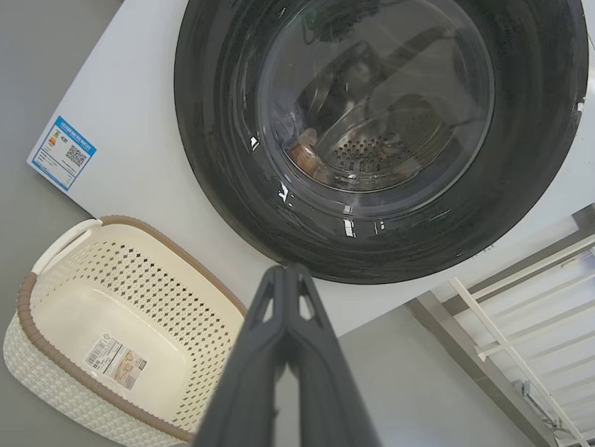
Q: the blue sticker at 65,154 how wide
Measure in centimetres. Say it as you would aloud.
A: Six centimetres.
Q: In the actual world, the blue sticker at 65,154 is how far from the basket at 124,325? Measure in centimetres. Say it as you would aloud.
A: Twenty-six centimetres.
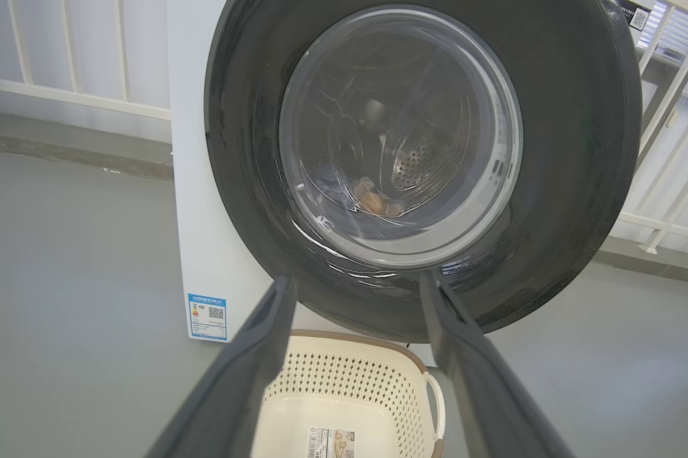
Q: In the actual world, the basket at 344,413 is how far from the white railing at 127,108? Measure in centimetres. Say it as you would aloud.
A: One hundred twelve centimetres.
